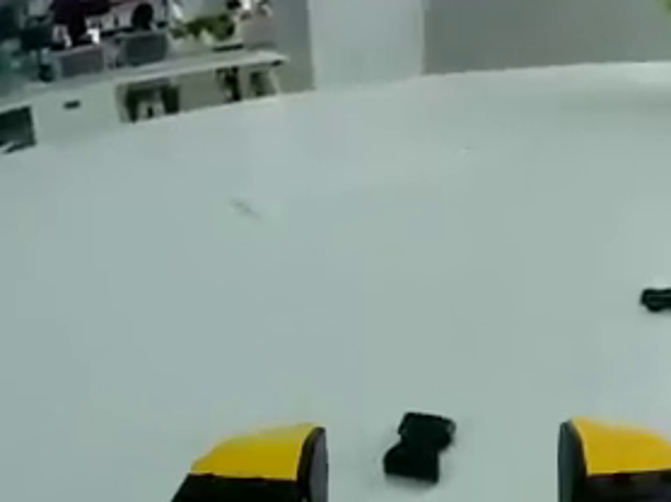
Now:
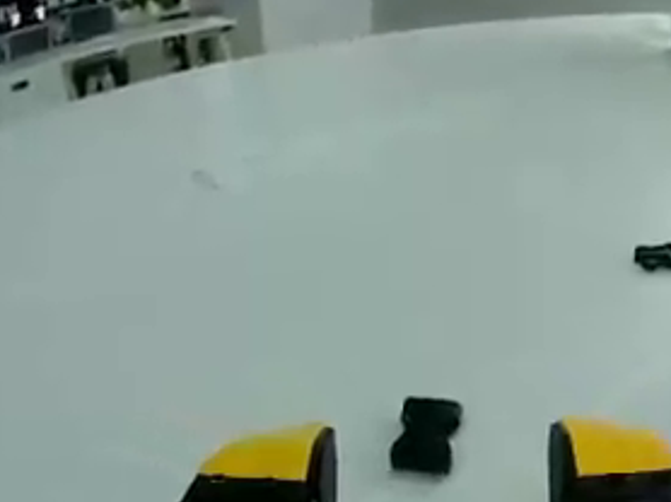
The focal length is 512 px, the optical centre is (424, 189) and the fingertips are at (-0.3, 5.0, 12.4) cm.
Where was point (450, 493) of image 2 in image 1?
[439, 499]
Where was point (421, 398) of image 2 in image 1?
[419, 414]
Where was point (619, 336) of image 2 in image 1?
[628, 369]
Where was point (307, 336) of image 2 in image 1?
[324, 352]
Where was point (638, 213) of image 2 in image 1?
[660, 255]
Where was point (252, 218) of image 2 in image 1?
[283, 244]
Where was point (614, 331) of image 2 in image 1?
[624, 365]
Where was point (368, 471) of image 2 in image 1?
[361, 477]
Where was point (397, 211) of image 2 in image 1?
[422, 244]
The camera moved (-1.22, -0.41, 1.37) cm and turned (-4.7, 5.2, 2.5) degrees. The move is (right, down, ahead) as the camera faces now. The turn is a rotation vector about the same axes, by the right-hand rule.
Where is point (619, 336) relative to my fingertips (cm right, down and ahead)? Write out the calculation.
Same point in image 1: (628, 369)
Lens distortion: too large to triangulate
Depth by eye ≈ 19.8 cm
Right of the camera ≈ 8.2 cm
Down from the camera ≈ 6.2 cm
From the fingertips = (right, down, depth) − fingertips = (8.2, 6.2, 19.8) − (-0.3, 5.0, 12.4) = (8.5, 1.2, 7.4) cm
Between the fingers? no
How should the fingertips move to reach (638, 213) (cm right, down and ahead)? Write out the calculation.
Same point in image 1: (660, 255)
Lens distortion: too large to triangulate
Depth by eye ≈ 29.5 cm
Right of the camera ≈ 13.1 cm
Down from the camera ≈ 1.5 cm
From the fingertips = (right, down, depth) − fingertips = (13.1, 1.5, 29.5) − (-0.3, 5.0, 12.4) = (13.4, -3.5, 17.1) cm
Between the fingers? no
